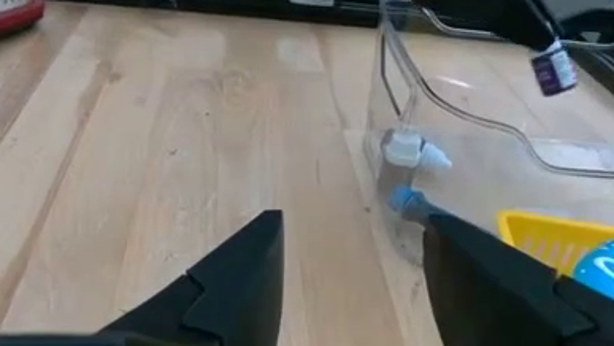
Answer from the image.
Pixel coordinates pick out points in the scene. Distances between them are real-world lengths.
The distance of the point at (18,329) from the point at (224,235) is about 0.110 metres.
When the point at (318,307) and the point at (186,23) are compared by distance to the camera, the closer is the point at (318,307).
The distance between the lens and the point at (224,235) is 0.296 metres.
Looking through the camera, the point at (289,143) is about 0.376 metres away.
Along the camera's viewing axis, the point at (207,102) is 0.405 metres out.
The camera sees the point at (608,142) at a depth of 0.445 metres.
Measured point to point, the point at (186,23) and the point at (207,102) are 0.157 metres apart.
